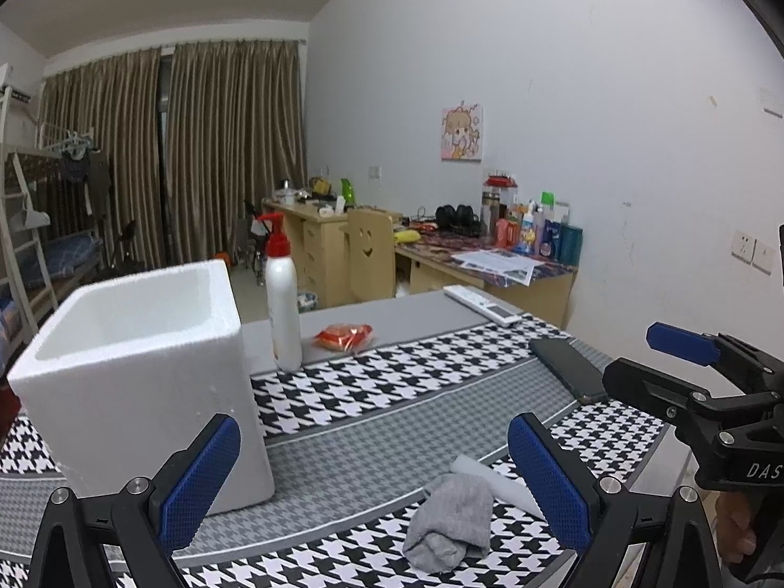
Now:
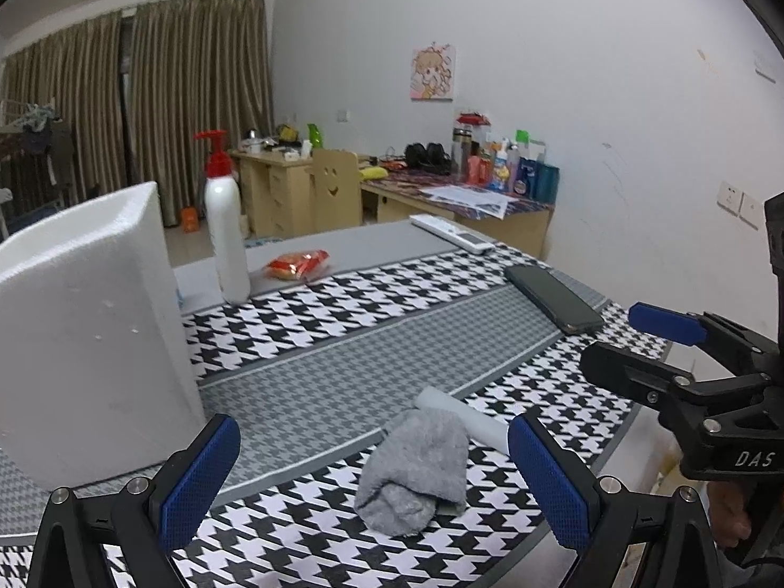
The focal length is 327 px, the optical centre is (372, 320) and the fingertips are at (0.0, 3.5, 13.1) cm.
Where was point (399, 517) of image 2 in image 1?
[438, 558]
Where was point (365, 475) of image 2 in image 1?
[412, 526]
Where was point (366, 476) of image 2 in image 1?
[414, 527]
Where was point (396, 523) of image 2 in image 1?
[435, 563]
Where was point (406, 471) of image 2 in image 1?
[446, 523]
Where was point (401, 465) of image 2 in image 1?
[442, 518]
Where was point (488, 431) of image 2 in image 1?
[509, 491]
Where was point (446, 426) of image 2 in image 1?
[476, 488]
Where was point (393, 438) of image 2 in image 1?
[434, 497]
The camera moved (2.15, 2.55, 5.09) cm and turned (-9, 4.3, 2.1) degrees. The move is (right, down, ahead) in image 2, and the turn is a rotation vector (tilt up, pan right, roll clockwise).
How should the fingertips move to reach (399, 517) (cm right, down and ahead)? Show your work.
Same point in image 1: (438, 558)
Lens distortion: too large to triangulate
Depth ≈ 15.0 cm
Right of the camera ≈ 1.4 cm
Down from the camera ≈ 10.4 cm
From the fingertips = (right, down, depth) - fingertips = (1.4, 10.4, 15.0) - (0.0, 3.5, 13.1) = (1.4, 6.9, 1.9) cm
Between the fingers? no
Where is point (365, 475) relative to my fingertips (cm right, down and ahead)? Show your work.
Same point in image 1: (412, 526)
Lens distortion: too large to triangulate
Depth ≈ 16.5 cm
Right of the camera ≈ -0.4 cm
Down from the camera ≈ 8.5 cm
From the fingertips = (right, down, depth) - fingertips = (-0.4, 8.5, 16.5) - (0.0, 3.5, 13.1) = (-0.4, 5.0, 3.4) cm
Between the fingers? no
